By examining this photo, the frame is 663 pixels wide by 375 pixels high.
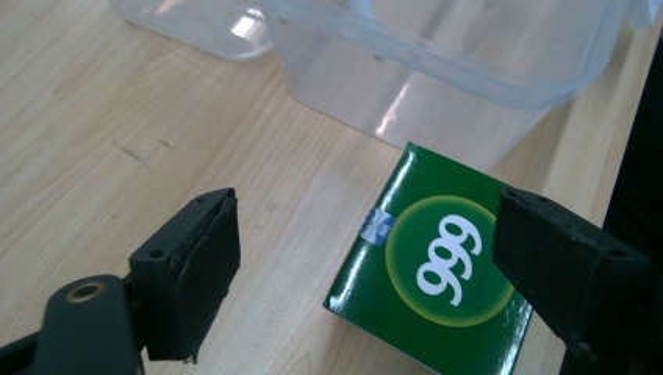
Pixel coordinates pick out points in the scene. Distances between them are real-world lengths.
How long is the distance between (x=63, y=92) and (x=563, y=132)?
40.0 cm

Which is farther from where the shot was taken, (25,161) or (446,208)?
(25,161)

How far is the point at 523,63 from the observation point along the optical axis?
0.28 m

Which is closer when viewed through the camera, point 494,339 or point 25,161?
point 494,339

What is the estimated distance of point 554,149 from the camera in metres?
0.24

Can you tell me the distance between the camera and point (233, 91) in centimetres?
27.5

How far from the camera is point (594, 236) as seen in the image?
67 mm

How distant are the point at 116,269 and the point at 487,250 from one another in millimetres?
227

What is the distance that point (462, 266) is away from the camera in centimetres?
14.1

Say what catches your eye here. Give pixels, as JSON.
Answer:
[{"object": "clear plastic storage box", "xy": [437, 71]}]

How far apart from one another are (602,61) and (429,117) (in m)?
0.08

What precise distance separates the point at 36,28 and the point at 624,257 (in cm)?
44.1

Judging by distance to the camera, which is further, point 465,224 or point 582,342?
point 465,224

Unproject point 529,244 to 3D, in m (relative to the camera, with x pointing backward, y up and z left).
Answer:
(-0.082, -0.014, -0.048)

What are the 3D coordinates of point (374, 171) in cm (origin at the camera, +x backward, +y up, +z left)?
(-24.4, 1.2, -3.1)

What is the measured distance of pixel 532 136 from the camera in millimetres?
247

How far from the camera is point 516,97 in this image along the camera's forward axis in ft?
0.48

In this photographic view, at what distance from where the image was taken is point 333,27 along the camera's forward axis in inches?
6.71
